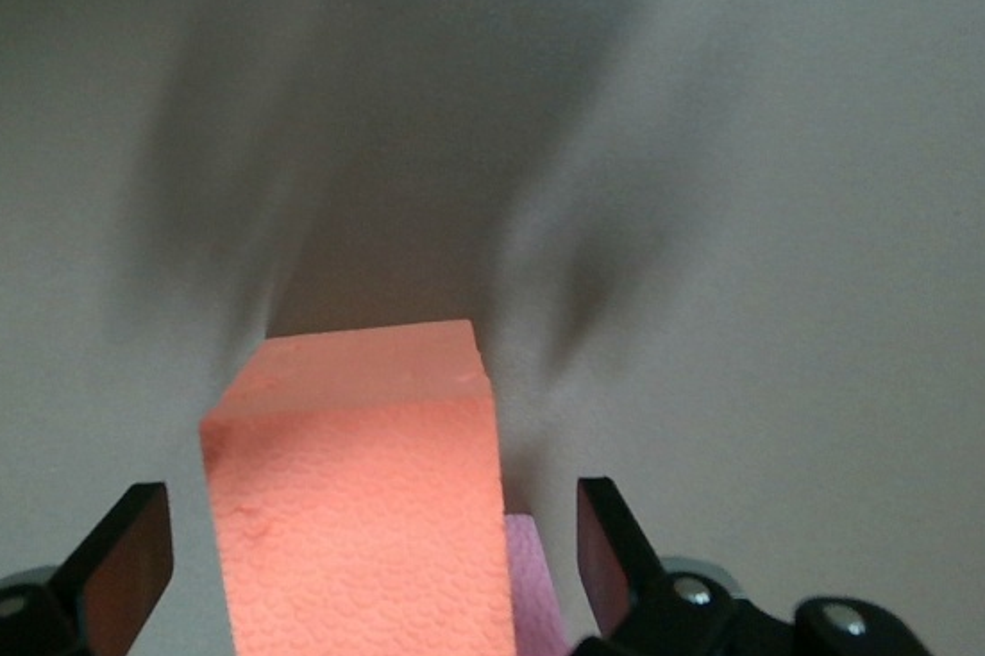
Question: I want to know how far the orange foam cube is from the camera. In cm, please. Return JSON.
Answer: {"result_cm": 13.8}

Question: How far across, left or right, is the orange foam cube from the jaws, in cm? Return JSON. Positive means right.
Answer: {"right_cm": -0.3}

